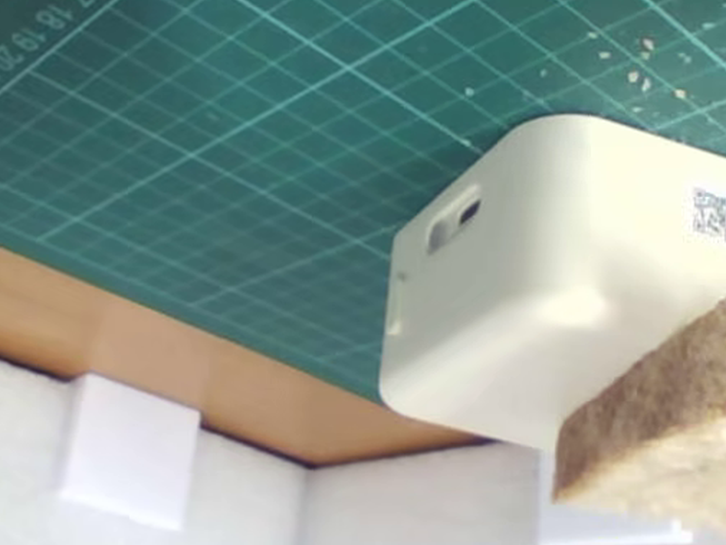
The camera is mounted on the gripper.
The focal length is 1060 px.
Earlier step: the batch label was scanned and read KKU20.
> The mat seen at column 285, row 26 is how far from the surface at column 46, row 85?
About 8.0 centimetres.
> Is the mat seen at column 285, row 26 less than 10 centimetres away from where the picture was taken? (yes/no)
No.
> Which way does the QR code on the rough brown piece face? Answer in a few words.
The QR code is on the cream-coloured object
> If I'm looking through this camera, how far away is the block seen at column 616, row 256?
About 28.0 centimetres.
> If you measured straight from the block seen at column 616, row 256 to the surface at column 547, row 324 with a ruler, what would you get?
About 2.4 centimetres.
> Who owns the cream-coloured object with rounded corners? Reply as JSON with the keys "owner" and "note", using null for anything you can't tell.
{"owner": null, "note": "The photo doesn't show who owns it."}
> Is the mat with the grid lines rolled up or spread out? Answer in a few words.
Spread out flat
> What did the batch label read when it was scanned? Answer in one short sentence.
The batch label read KKU20.
